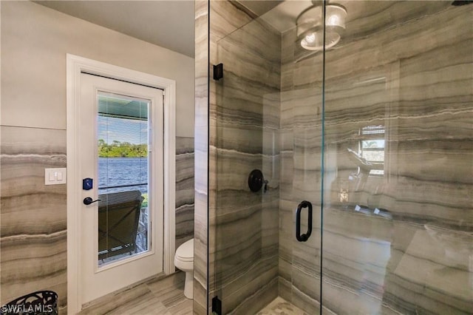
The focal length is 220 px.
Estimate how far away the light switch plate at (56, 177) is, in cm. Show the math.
Edges: (44, 176), (66, 176)
Real span ≈ 16.6 cm
Span in pixels = 66 − 44 = 22 px
Depth = focal length × real span ÷ span in pixels = 220 × 16.6 ÷ 22 = 166.0 cm
